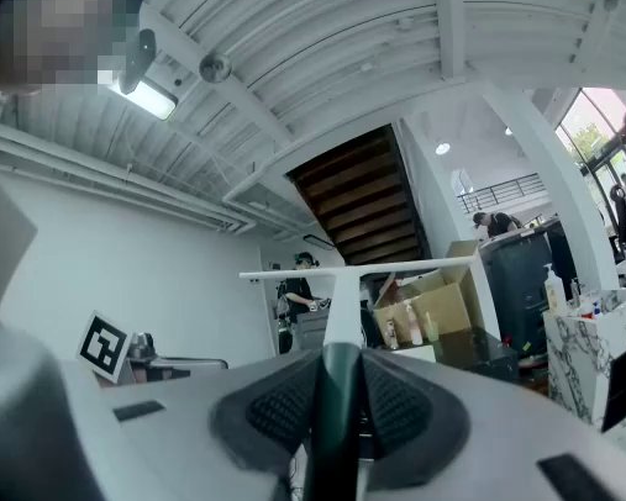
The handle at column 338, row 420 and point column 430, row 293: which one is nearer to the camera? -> handle at column 338, row 420
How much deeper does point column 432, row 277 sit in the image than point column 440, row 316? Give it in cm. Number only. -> 49.5
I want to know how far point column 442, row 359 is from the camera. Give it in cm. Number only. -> 57.3
